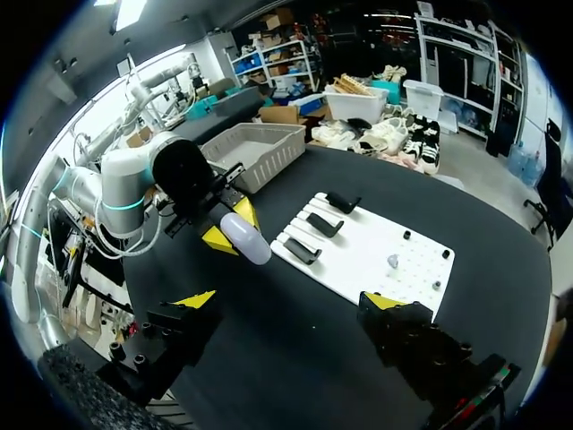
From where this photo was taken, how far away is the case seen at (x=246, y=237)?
~15.3 cm.
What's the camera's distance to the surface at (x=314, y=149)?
~53.3 cm.
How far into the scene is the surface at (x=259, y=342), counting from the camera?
~24.2 cm.
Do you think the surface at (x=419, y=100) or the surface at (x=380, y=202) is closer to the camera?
The surface at (x=380, y=202).
